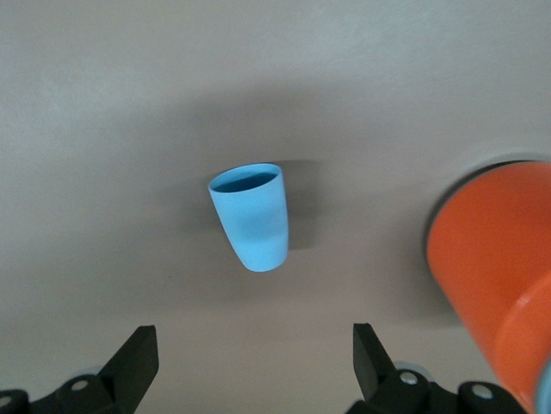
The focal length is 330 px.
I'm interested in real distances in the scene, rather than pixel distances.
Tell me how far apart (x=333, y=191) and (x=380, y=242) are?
86 mm

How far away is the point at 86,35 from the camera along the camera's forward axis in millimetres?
341

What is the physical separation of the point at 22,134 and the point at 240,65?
10.90 inches

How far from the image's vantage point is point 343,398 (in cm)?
50.4

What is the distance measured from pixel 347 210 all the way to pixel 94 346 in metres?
0.445

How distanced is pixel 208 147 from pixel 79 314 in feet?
1.107

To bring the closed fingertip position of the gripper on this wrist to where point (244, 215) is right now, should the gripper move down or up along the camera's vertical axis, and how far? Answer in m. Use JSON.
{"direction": "up", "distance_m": 0.053}

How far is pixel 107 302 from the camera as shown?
1.572ft

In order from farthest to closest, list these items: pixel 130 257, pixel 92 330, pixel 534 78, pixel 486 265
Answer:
1. pixel 92 330
2. pixel 130 257
3. pixel 534 78
4. pixel 486 265

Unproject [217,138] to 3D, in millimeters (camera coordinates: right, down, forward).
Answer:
(-67, -77, 369)

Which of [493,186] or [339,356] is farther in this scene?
[339,356]

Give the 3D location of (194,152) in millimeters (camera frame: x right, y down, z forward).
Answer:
(-95, -64, 378)

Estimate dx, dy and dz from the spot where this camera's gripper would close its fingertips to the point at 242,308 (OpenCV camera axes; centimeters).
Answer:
(-3.8, 7.7, 29.3)

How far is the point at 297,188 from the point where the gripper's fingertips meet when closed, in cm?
23.6

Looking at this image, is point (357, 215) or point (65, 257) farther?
point (65, 257)

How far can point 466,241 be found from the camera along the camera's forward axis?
30.4 centimetres

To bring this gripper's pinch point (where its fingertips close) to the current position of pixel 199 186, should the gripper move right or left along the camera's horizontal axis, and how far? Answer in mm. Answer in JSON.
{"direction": "left", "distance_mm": 82}

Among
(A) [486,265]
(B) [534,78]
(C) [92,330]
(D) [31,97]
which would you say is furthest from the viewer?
(C) [92,330]

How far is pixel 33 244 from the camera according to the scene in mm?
454

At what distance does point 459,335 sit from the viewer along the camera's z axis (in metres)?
0.437

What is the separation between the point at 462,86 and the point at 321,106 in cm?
13.7

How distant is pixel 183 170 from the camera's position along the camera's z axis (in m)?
0.389

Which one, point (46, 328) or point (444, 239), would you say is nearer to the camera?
point (444, 239)

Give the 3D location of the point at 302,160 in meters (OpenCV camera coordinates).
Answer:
(0.028, -0.052, 0.369)

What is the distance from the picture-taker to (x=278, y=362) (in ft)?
1.604

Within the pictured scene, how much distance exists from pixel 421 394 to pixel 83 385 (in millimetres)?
103

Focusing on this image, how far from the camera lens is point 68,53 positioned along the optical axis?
0.350m
